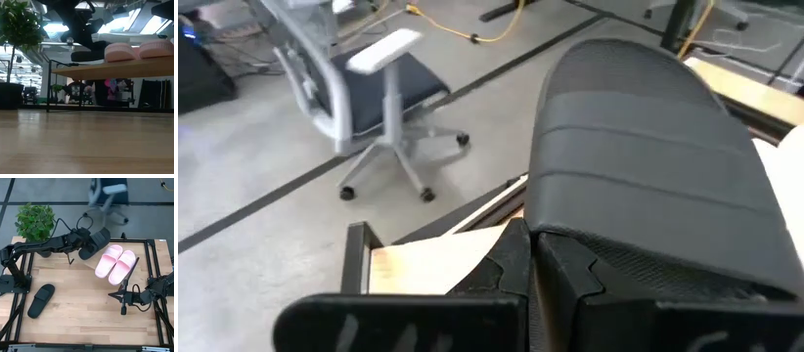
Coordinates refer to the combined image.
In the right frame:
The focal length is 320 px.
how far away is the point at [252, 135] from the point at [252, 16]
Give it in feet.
3.8 ft
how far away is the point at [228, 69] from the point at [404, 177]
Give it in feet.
5.5 ft
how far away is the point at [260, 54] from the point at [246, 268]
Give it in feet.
5.6 ft
